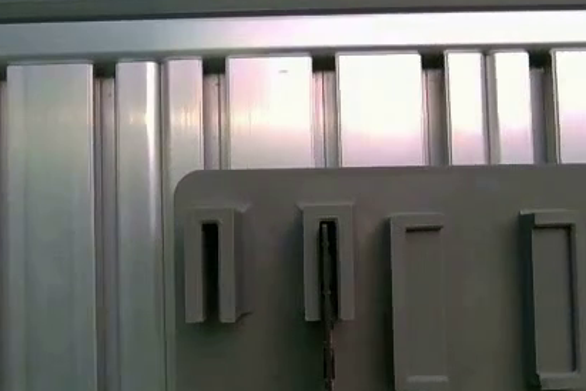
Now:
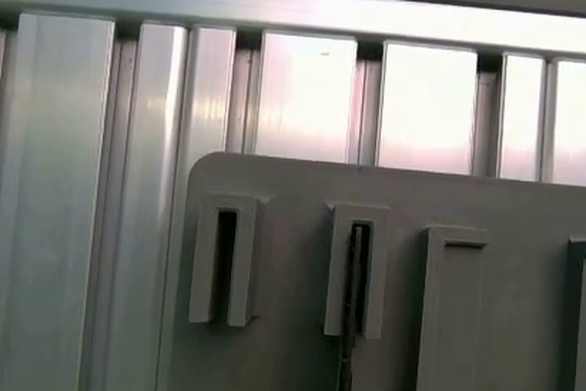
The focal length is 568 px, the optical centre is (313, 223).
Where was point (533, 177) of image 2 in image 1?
[483, 158]
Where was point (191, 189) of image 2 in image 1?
[177, 205]
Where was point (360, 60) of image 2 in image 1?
[316, 72]
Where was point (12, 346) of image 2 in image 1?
[34, 362]
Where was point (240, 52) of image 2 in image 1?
[207, 77]
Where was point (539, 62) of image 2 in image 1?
[477, 55]
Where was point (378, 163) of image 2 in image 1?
[341, 161]
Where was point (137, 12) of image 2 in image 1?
[111, 52]
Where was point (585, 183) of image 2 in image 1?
[529, 159]
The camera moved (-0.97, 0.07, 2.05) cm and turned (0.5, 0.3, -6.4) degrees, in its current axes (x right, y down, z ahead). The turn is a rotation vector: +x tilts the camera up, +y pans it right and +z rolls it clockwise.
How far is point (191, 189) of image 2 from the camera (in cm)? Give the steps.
Match in image 1: (177, 205)
Lens distortion: small
Corrected for the turn = (177, 205) rotated by (-0.5, -0.3, 6.4) degrees = (176, 195)
Parallax in x = 176 - 191 = -15 px
Pixels from centre = 176 - 313 = -137 px
Depth = (focal length * move right - pixels from centre * move ahead) / parallax = (568 * (-0.97) - (-137) * 2.05) / (-15) = (-550.96 - (-280.85)) / (-15) = -270.11 / (-15) = 18.0 cm
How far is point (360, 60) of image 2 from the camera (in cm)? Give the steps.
Match in image 1: (316, 72)
Lens distortion: small
Corrected for the turn = (316, 72) rotated by (-0.5, -0.3, 6.4) degrees = (330, 78)
Parallax in x = 330 - 360 = -30 px
Pixels from centre = 330 - 313 = 17 px
Depth = (focal length * move right - pixels from centre * move ahead) / parallax = (568 * (-0.97) - 17 * 2.05) / (-30) = (-550.96 - 34.85) / (-30) = -585.81 / (-30) = 19.5 cm
